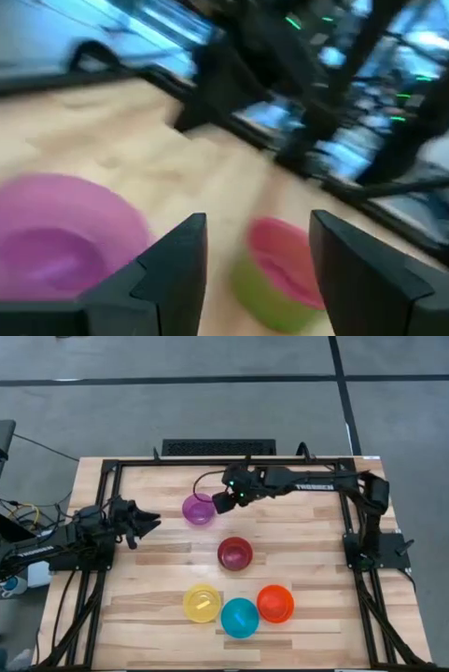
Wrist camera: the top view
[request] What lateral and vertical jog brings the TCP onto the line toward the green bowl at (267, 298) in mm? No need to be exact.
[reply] Right: 29 mm / down: 170 mm.
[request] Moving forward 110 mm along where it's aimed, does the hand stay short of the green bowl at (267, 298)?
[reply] Yes.
